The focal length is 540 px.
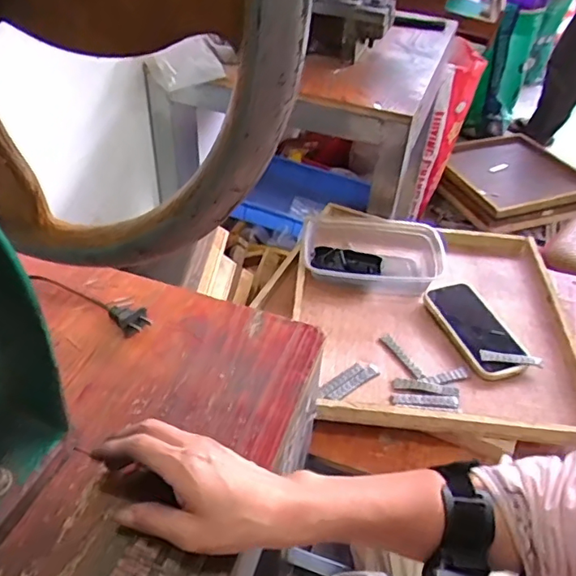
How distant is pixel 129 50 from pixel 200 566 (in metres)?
0.312

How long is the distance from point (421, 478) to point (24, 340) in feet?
0.997

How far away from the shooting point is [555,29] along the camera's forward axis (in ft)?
7.572

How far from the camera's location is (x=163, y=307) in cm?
53.3

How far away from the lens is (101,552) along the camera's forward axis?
359mm

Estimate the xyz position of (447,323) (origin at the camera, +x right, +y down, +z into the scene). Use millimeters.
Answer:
(222, 49, 756)

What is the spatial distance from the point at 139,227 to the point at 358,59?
2.776ft

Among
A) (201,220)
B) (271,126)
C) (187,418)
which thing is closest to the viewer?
(271,126)

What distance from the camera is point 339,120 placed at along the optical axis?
894 millimetres

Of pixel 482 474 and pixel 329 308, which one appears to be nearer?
pixel 482 474

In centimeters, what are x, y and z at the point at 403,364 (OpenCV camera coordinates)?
(15.4, 10.2, 72.6)

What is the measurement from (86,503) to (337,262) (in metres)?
0.549

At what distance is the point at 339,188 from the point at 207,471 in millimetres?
1225

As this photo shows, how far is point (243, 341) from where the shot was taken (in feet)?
1.647

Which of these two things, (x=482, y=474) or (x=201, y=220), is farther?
(x=482, y=474)

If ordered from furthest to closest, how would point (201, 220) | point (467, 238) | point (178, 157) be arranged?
point (178, 157) > point (467, 238) > point (201, 220)

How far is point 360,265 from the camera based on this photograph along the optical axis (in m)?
0.842

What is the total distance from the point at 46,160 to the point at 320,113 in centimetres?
46.7

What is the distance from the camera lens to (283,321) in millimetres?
524

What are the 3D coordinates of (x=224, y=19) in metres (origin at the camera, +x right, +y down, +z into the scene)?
(-0.028, -0.119, 0.241)

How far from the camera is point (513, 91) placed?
6.891 feet

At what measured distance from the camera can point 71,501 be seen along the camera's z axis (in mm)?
384
